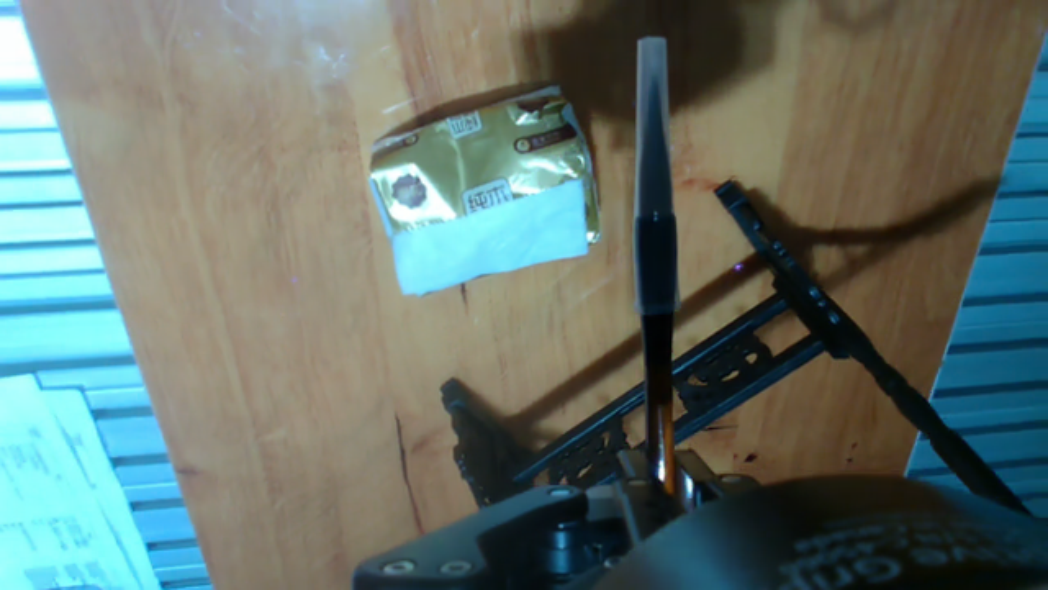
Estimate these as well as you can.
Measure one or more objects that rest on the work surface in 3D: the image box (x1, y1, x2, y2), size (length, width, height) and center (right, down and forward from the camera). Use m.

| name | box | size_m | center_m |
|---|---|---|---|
| gold tissue pack | [370, 87, 601, 244] | [0.121, 0.068, 0.064] | [-0.026, -0.082, 0.432] |

